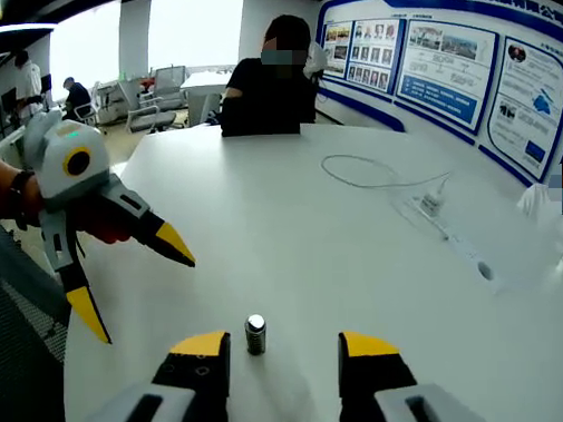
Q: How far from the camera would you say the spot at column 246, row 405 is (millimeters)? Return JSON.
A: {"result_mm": 140}
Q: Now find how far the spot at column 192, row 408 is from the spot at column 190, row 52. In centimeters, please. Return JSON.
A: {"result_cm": 459.7}
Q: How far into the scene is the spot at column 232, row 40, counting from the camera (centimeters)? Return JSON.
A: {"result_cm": 337.5}
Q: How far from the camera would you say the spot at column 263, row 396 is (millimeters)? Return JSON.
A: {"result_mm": 148}
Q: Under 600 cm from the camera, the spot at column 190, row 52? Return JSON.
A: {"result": true}
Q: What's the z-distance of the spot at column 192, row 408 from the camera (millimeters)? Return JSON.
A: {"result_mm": 49}
